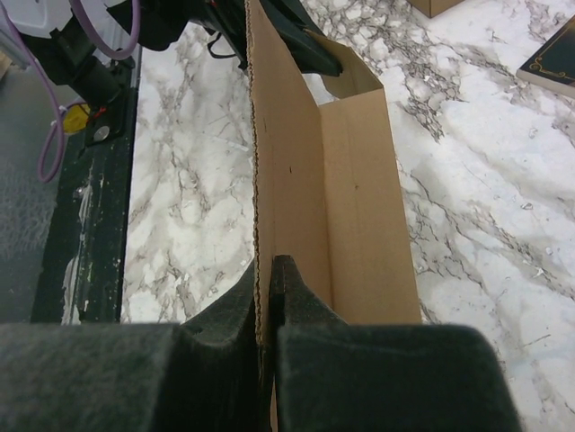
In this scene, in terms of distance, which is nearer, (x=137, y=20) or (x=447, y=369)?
(x=447, y=369)

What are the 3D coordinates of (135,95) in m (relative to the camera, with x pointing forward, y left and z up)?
(0.581, 0.255, 0.201)

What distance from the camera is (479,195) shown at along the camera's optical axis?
0.317 metres

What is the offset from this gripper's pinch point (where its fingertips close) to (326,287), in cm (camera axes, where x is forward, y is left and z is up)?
(5.5, -2.8, -2.2)

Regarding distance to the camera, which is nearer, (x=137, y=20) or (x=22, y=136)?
(x=137, y=20)

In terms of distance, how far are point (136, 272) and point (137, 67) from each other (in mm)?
405

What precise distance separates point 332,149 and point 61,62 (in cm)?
45.3

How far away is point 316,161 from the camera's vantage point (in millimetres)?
231

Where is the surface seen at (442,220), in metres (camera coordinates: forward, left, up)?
(0.318, -0.138, -0.002)

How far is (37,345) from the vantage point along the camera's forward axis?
3.3cm

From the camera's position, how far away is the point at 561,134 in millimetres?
318

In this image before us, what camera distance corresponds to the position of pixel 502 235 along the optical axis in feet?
0.969

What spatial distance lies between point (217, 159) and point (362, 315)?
308mm

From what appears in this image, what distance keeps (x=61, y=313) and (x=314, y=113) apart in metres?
0.379

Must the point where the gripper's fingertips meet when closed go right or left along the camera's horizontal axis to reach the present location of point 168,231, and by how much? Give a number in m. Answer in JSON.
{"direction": "left", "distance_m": 0.136}

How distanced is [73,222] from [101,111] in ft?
0.666

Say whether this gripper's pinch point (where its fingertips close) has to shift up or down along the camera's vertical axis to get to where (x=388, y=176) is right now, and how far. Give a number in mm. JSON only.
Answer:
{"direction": "up", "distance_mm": 45}

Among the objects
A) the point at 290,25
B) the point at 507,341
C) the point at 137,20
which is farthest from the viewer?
the point at 137,20

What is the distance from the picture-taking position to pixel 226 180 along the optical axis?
426 millimetres

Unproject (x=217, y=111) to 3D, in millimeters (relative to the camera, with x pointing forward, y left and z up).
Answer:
(491, 99, 148)

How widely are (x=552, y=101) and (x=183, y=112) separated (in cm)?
44.8

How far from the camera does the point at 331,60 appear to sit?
0.301 meters

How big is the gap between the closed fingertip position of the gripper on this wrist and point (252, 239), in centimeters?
22.9

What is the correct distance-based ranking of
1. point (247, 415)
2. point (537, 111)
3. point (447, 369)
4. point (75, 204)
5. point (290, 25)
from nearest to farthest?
point (447, 369), point (247, 415), point (290, 25), point (537, 111), point (75, 204)

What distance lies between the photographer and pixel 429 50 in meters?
0.415

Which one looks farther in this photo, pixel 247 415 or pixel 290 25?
pixel 290 25

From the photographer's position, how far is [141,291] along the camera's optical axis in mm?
392
